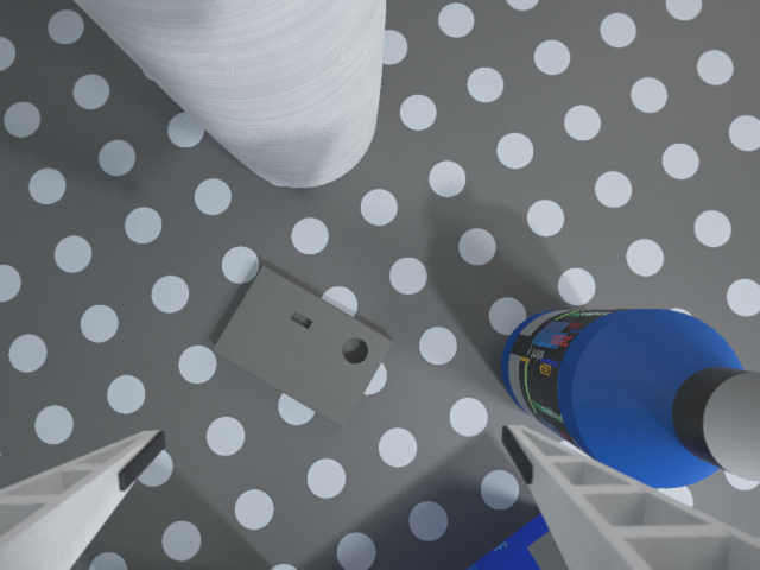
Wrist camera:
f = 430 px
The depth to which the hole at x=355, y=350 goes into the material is 1.0 cm.
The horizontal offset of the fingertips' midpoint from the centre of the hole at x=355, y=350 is 1.0 cm.
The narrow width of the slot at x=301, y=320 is 0.5 cm.
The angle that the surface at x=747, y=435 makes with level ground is 0°.
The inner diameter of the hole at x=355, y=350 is 1.5 cm.
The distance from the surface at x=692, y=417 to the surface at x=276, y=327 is 19.4 cm.
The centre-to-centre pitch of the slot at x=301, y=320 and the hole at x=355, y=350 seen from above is 3.5 cm.
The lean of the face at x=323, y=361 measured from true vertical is 90°.
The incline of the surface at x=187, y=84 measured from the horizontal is 89°.
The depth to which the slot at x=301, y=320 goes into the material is 0.5 cm.
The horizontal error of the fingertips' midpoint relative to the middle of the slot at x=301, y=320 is 4.3 cm.
